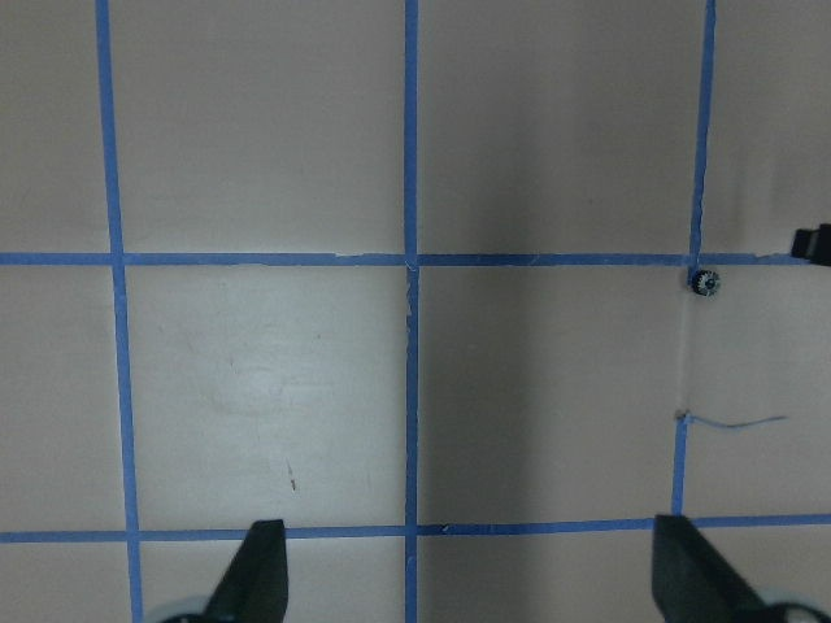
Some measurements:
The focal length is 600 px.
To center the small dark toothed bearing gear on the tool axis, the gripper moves 9.1 inches right and 1.6 inches up.
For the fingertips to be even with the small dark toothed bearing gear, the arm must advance 14.4 inches.
